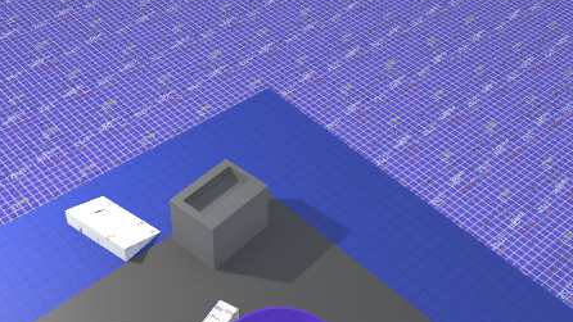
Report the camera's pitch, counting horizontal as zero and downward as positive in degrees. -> About 43 degrees.
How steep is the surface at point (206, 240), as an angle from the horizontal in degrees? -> About 90 degrees.
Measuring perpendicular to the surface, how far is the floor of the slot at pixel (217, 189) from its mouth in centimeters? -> About 1.7 centimetres.
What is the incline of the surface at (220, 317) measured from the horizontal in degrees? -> About 1 degree.
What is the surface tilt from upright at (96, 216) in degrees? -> About 69 degrees.
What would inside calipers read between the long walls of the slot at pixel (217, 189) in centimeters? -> About 3.7 centimetres.
